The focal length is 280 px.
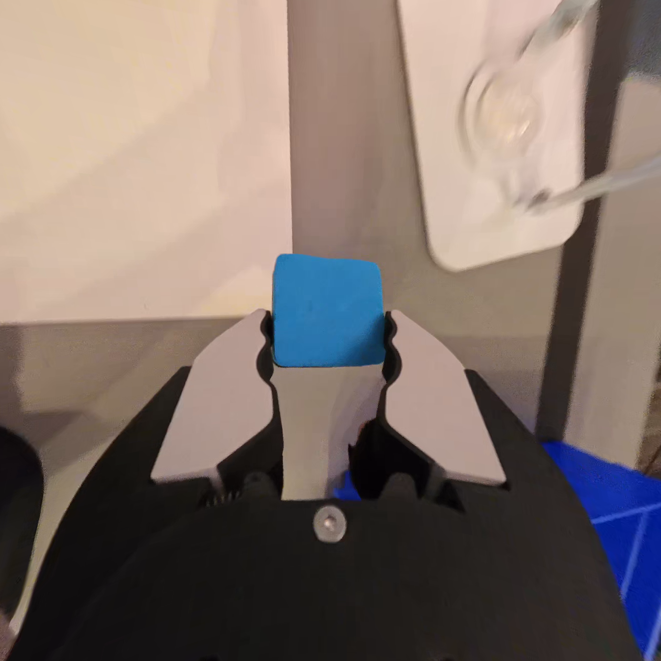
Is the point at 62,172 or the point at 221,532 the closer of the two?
the point at 221,532

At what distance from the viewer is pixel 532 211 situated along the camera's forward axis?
23.4cm

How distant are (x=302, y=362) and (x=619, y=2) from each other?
1.396ft

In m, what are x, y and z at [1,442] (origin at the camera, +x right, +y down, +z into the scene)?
(-0.204, 0.070, 0.172)

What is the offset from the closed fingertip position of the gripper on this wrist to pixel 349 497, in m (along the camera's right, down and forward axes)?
(0.017, 0.150, 0.092)

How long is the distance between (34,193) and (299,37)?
0.633ft

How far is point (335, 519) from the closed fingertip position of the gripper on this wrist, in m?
0.102

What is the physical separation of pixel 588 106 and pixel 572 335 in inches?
8.56

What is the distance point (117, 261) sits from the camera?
0.178 m

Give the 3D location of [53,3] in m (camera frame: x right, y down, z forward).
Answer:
(-0.150, -0.177, 0.150)

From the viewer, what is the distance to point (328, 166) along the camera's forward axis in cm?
20.4

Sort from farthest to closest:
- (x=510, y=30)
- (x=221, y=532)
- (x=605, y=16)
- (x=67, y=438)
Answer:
(x=605, y=16) > (x=510, y=30) > (x=67, y=438) > (x=221, y=532)

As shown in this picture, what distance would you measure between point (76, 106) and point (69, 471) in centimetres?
23.3

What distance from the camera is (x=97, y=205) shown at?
17.0 cm

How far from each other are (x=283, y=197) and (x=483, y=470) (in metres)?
0.198

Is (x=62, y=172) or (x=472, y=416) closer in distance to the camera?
(x=472, y=416)

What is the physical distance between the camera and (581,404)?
1.061 feet

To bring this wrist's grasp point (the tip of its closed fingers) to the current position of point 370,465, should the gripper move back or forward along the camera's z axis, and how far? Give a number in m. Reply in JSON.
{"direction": "forward", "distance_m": 0.094}

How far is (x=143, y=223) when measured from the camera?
0.179 m

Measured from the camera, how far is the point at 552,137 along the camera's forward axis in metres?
0.244

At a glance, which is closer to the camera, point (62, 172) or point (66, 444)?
point (62, 172)

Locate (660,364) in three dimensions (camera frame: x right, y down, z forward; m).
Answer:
(1.893, 0.193, 1.591)

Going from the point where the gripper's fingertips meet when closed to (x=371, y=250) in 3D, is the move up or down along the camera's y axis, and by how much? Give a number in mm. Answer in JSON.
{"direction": "up", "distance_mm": 56}

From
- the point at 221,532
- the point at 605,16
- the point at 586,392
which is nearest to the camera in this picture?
the point at 221,532

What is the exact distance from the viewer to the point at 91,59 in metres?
0.158

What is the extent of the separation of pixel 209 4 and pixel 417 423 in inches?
10.28

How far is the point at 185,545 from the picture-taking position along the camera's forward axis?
4.7cm
